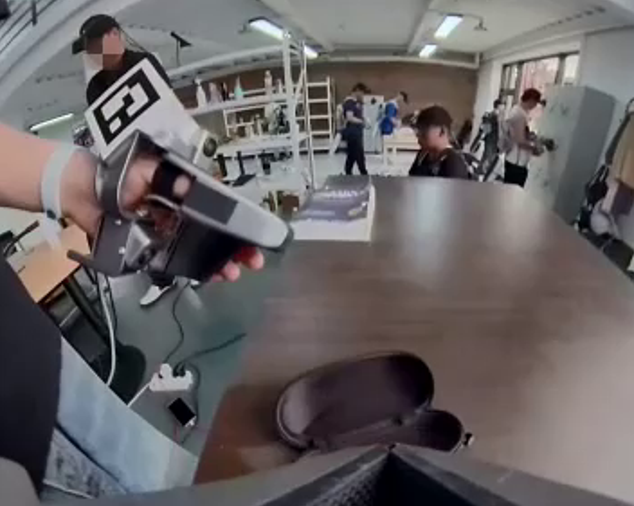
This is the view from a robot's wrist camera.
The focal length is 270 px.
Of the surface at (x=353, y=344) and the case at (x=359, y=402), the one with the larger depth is the surface at (x=353, y=344).
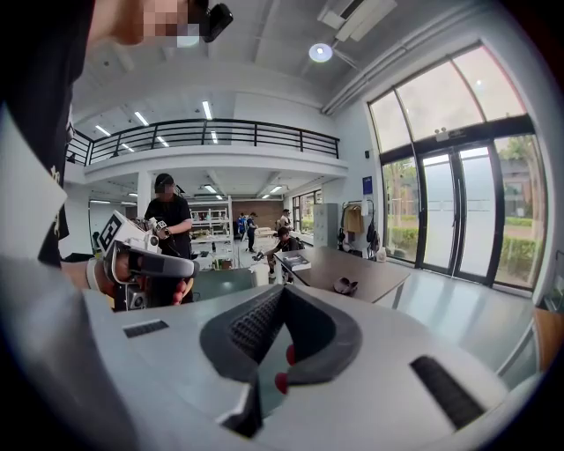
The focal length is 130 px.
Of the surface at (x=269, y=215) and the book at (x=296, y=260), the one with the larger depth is the surface at (x=269, y=215).
